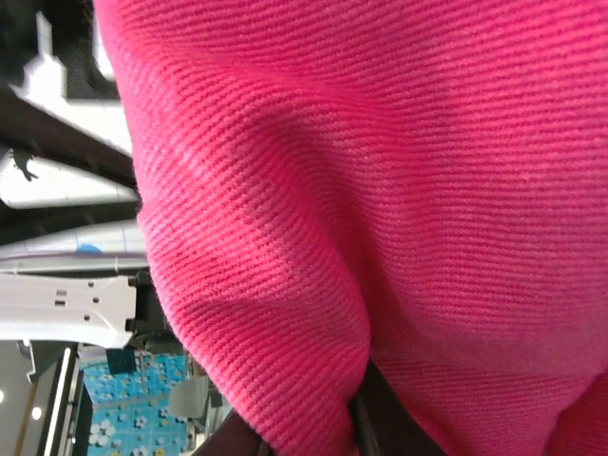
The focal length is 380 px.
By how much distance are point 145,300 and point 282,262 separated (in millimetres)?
368

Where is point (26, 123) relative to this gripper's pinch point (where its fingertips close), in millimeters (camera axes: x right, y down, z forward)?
(-81, -64, 9)

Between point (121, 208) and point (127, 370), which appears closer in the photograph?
point (121, 208)

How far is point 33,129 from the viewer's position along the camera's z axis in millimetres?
105

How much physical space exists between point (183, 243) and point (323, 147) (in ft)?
0.102

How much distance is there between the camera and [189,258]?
0.222ft

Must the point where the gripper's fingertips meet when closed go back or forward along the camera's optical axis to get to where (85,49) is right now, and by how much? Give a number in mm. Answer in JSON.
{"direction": "forward", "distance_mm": 91}

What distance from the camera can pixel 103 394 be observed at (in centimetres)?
340.2

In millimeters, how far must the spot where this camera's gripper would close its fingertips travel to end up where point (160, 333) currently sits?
342

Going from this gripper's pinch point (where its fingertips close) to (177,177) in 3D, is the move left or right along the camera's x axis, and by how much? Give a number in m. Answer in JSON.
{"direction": "left", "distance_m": 0.025}

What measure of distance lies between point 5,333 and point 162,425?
3.755 meters

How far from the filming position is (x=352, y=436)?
6.9 cm

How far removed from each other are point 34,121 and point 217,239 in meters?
0.080

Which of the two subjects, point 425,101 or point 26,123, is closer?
point 425,101

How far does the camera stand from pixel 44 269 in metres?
0.699

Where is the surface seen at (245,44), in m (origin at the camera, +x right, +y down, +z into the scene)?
(-0.011, -0.034, 0.067)

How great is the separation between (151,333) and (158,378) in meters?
3.618

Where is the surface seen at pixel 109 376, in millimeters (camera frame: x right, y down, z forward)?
(-1840, 1367, 3429)

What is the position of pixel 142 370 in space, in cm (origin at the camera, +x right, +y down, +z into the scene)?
(-155.8, 133.7, 349.5)

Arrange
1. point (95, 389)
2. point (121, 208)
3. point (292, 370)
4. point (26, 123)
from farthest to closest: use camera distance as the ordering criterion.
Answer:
point (95, 389), point (121, 208), point (26, 123), point (292, 370)

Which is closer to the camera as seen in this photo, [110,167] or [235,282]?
[235,282]

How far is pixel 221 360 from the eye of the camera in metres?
0.066

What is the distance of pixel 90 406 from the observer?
132.91 inches

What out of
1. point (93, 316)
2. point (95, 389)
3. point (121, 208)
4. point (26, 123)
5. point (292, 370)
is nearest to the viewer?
point (292, 370)

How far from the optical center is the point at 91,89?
199 mm

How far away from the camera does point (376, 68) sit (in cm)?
7.0
